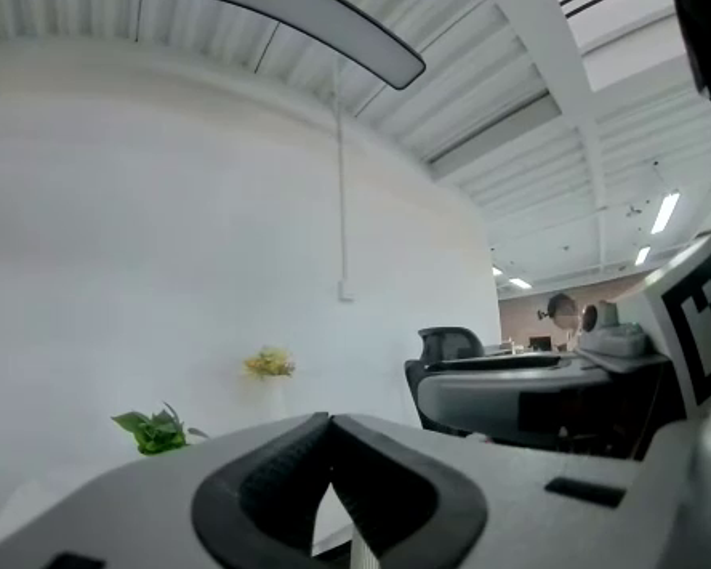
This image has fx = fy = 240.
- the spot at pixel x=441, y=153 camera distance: 213.5 centimetres.
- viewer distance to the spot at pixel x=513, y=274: 489.2 centimetres.
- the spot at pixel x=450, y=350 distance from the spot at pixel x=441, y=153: 197.7 centimetres.
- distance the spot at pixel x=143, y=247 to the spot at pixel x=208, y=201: 31.7 centimetres.
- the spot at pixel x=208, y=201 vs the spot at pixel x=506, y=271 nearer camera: The spot at pixel x=208, y=201.
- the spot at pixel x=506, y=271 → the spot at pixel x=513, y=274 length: 22.2 centimetres.
